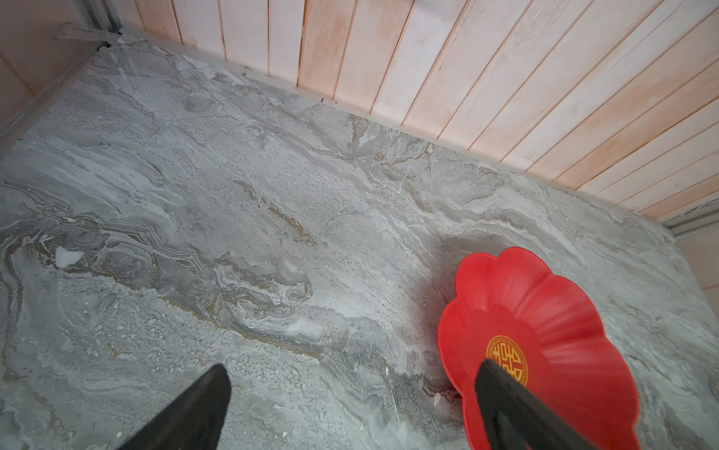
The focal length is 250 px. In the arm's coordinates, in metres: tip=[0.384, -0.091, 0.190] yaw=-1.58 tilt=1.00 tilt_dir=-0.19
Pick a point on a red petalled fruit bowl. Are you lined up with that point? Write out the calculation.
Red petalled fruit bowl: at (520, 317)
Going straight down, the gripper lands at: (298, 381)
Gap right in the picture: about 0.292 m
Gap up in the picture: about 0.070 m
Picture right, in the arm's axes = (cos(yaw), sin(yaw)) = (cos(-1.58), sin(-1.58)) = (-0.009, -1.000)
Picture up, in the arm's axes = (-sin(yaw), cos(yaw)) = (1.000, -0.009)
Move = gap right * picture right + gap up * picture up = 0.292 * (-0.009, -1.000) + 0.070 * (1.000, -0.009) = (0.067, -0.293) m
Goal = tip + move = (0.384, -0.091) + (0.067, -0.293) = (0.451, -0.384) m
Length of the move = sqrt(0.067^2 + (-0.293)^2) = 0.301 m
Lined up (within 0.02 m)? 0.301 >= 0.02, so no
